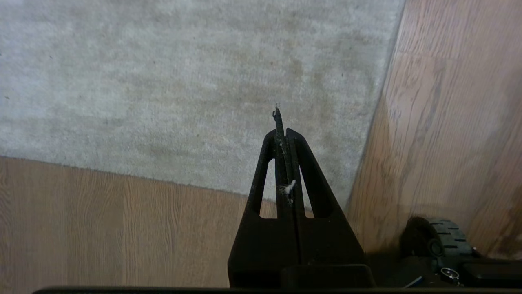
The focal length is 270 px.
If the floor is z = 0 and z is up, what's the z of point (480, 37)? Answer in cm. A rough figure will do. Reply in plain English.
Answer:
Its height is 0 centimeters.
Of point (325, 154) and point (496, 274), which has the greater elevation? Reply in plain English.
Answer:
Point (496, 274) is higher.
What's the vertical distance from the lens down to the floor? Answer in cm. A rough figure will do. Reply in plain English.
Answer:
It's 54 centimeters up.
